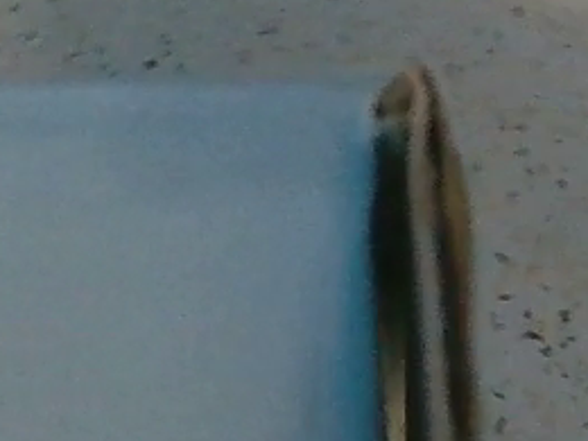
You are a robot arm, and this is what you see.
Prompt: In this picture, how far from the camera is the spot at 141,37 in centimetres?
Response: 20.8

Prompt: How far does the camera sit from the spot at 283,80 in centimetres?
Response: 19.7

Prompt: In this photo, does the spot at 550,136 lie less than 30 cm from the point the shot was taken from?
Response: Yes

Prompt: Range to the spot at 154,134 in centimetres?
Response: 19.3

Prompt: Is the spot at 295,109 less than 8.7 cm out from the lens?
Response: No

